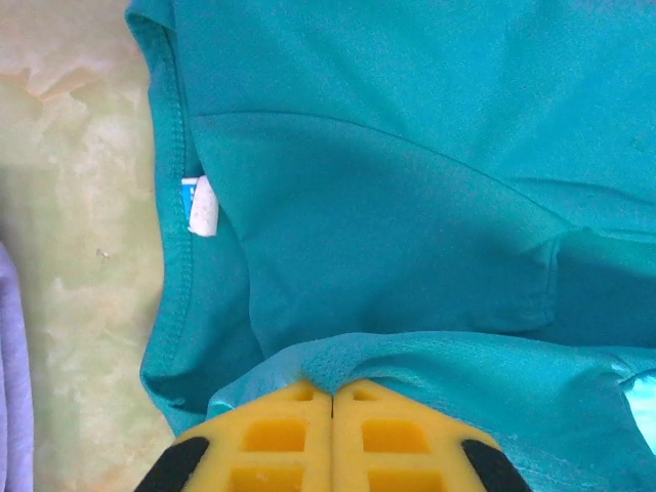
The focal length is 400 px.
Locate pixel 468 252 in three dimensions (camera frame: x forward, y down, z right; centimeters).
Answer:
(18.6, 0.3, 6.5)

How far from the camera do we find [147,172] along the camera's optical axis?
17.5 cm

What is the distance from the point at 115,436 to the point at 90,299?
72 millimetres

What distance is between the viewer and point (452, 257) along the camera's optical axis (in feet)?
0.610

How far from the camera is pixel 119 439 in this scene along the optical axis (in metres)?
0.201

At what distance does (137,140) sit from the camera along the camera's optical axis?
0.171 meters

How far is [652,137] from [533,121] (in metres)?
0.061

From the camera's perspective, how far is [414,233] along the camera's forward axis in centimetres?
18.2

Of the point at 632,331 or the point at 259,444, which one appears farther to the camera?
the point at 632,331

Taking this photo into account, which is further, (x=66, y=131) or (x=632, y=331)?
(x=632, y=331)

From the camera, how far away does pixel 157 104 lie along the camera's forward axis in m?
0.166

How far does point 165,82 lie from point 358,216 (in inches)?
3.85

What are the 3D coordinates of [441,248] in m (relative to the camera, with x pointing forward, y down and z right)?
(0.185, 0.001, 0.052)

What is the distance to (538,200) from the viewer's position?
182 mm

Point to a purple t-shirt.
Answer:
(8,411)

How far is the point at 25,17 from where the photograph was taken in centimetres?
15.8

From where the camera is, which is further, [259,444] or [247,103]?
[247,103]

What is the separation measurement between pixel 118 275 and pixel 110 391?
0.196 ft
